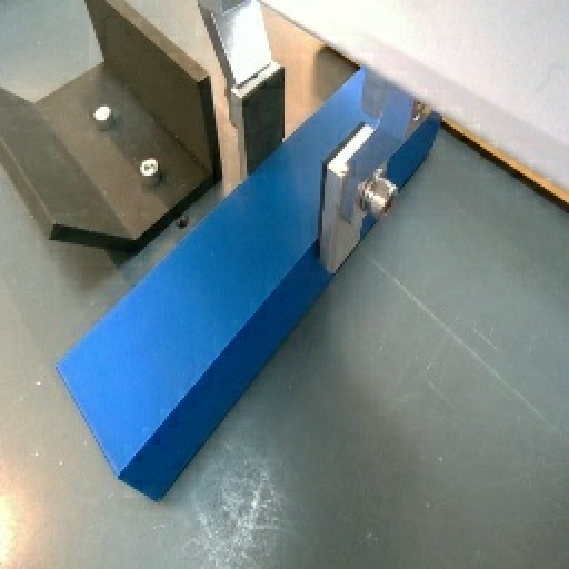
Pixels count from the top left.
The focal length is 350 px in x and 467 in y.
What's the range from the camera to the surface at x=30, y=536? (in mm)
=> 125 mm
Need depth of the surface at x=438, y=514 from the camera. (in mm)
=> 126 mm
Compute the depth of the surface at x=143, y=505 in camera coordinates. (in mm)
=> 128 mm
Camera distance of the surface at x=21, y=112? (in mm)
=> 195 mm
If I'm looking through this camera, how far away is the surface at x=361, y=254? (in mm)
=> 176 mm
